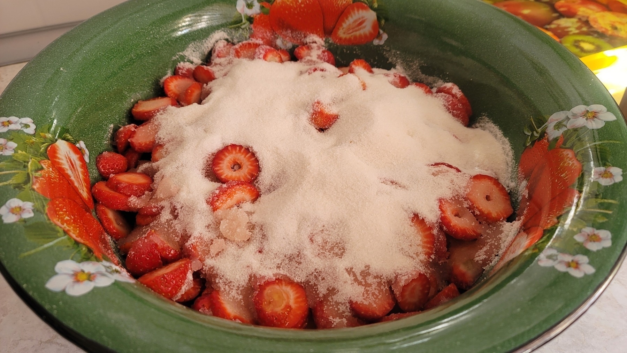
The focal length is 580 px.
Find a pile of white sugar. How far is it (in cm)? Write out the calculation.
Position in the image: (320, 174)
Edges: (157, 177), (510, 167)
Span in the image = sqrt((510 - 157)^2 + (177 - 167)^2) = 353 px
True span: about 20.0 cm
Distance = focal length * true span / span in the image = 580 * 20.0 / 353 = 32.9 cm
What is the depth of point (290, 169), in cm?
33.0
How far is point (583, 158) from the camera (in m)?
0.29
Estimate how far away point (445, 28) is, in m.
0.39
